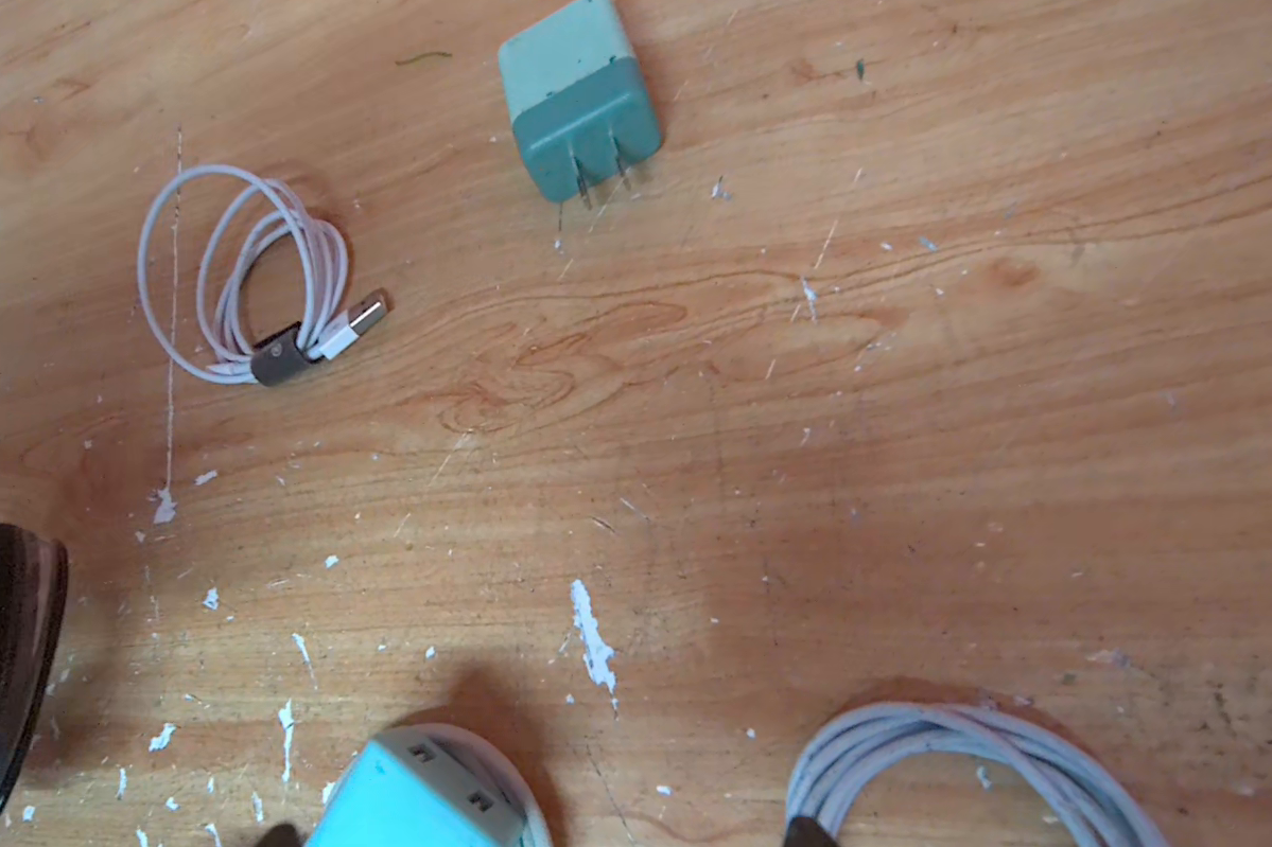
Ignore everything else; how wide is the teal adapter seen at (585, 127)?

4.0 centimeters

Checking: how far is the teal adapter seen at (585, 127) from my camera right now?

21.0 centimeters

